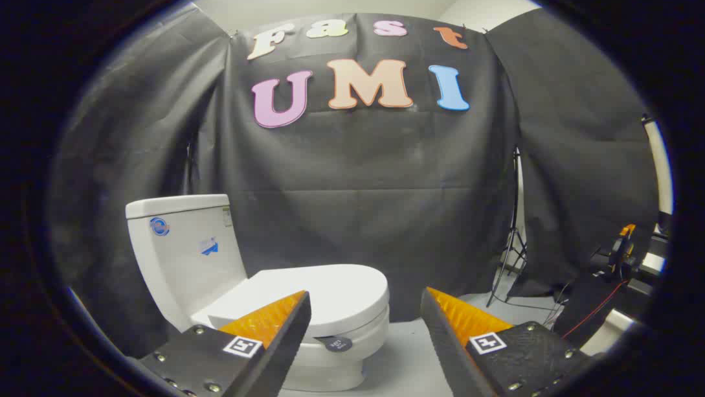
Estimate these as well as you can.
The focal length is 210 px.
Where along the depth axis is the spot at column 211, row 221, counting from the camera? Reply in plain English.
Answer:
Estimated at 20.5 inches.
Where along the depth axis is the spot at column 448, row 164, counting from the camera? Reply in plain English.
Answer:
Estimated at 31.8 inches.
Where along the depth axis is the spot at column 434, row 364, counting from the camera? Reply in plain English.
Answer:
Estimated at 18.6 inches.
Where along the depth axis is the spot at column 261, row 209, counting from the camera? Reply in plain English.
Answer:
Estimated at 35.4 inches.
